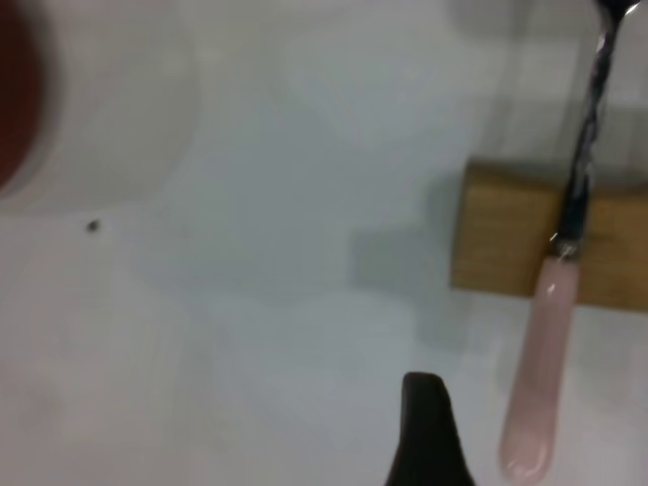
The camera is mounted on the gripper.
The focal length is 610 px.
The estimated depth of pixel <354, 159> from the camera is 8 inches.
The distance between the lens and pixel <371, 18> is 8 inches.
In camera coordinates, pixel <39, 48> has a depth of 9 inches.
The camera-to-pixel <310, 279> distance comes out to 9 inches.
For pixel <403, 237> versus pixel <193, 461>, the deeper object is pixel <193, 461>.
